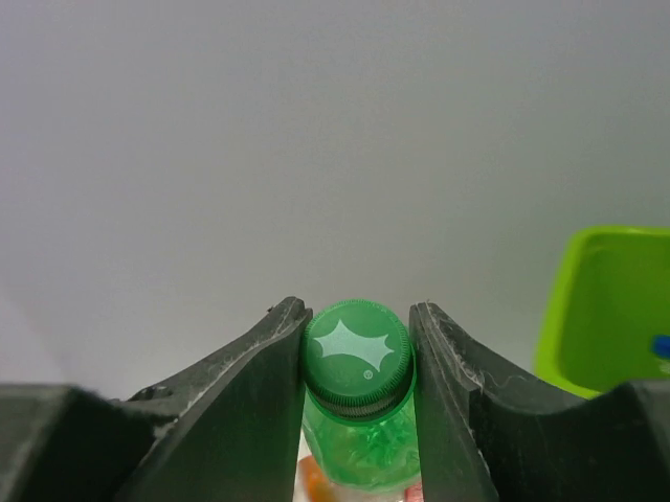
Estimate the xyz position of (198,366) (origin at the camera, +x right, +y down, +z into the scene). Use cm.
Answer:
(-2.5, 2.2, 8.6)

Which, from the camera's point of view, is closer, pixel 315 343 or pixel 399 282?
pixel 315 343

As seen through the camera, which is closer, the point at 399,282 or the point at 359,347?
the point at 359,347

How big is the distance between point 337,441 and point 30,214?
816mm

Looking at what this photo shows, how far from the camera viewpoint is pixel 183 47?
0.600 meters

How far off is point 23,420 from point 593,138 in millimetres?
698

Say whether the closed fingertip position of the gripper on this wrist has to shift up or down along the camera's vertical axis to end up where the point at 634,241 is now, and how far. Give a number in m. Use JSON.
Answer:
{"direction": "up", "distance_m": 0.030}

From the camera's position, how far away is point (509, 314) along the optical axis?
755 millimetres

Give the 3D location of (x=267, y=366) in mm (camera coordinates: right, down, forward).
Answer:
(-14, 24, 94)

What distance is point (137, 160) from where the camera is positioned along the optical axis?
699 mm

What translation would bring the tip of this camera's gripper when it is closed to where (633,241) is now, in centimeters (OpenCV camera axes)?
(35.3, -3.0, 37.1)

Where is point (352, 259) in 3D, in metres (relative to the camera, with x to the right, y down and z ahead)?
(0.030, 0.014, 0.742)

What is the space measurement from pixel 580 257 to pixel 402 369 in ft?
1.477

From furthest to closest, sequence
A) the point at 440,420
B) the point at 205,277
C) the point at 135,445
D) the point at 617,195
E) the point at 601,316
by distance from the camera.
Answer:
the point at 205,277, the point at 617,195, the point at 601,316, the point at 440,420, the point at 135,445

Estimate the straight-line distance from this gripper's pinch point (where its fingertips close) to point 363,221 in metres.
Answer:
0.560

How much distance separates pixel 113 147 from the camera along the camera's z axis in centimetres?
69.2

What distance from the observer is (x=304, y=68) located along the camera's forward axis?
1.965 feet

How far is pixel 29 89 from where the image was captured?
652mm

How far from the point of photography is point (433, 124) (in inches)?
24.30

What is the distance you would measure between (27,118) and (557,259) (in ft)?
2.680

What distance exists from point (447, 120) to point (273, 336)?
1.868 ft

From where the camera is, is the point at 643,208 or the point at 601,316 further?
the point at 643,208

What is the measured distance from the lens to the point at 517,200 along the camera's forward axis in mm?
654

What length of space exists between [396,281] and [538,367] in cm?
40.6

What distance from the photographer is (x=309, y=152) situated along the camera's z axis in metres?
0.658

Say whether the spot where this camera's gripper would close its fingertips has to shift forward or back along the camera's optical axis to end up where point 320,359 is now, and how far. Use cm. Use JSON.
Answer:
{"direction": "back", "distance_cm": 2.6}

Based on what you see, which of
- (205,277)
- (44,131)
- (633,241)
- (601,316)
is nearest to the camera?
(633,241)
